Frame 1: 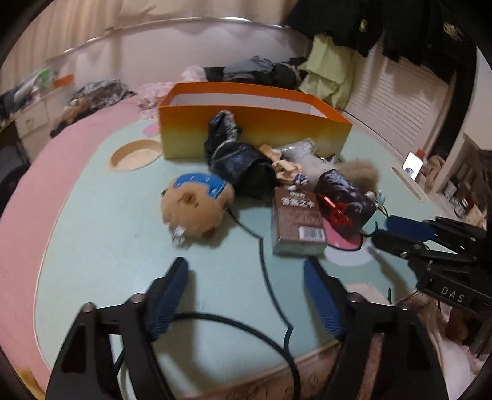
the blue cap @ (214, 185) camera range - 5.5 in
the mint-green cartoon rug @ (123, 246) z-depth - 5.0 in
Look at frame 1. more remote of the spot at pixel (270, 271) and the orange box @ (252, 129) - The orange box @ (252, 129)
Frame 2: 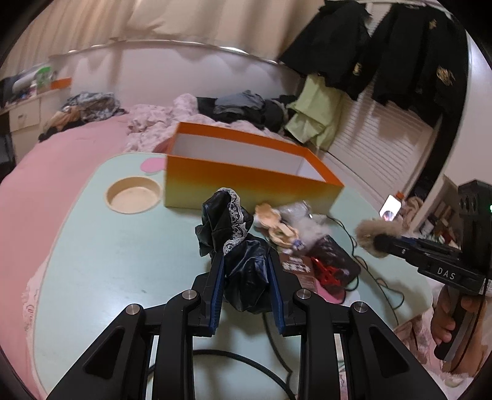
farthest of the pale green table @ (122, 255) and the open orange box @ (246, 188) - The open orange box
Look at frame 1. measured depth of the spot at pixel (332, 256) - 5.8 in
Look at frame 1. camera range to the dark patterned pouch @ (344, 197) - 5.8 in
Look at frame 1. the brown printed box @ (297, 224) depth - 5.5 in
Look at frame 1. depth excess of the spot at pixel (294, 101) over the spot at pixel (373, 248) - 5.1 in
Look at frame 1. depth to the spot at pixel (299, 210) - 5.9 in
